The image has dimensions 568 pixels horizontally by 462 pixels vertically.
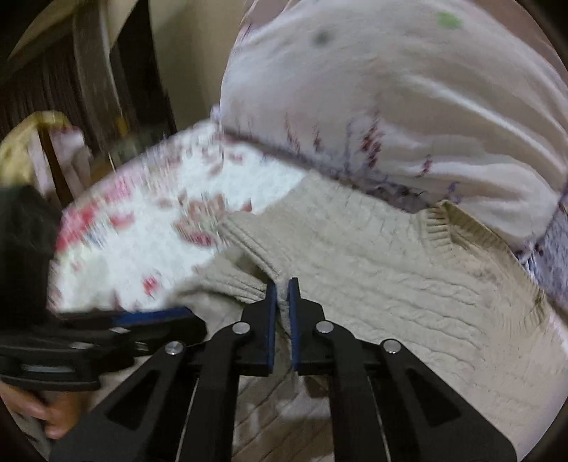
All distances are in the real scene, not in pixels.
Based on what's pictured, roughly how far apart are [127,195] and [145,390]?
358 millimetres

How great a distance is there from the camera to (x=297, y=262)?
0.18 meters

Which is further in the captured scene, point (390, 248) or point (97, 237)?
point (97, 237)

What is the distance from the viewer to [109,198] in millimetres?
311

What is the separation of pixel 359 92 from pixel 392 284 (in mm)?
179

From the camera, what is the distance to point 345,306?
0.16 metres

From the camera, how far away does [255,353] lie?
2.71 inches

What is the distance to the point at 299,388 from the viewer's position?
0.407 feet

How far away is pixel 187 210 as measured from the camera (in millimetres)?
256

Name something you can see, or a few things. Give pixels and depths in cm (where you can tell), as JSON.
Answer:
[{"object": "beige cable-knit sweater", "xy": [390, 267]}, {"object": "lilac-print pillow", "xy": [390, 89], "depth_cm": 15.0}]

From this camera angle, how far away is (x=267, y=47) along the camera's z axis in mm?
207

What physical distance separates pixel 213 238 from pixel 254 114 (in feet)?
0.64

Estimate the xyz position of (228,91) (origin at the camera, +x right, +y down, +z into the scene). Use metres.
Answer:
(-0.091, -0.229, 0.297)

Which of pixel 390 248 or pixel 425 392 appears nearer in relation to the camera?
pixel 425 392

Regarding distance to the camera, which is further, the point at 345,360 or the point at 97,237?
the point at 97,237

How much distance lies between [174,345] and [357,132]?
9.21 inches

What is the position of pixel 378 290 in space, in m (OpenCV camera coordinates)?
(0.076, 0.047, 0.160)

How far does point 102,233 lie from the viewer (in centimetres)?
25.4
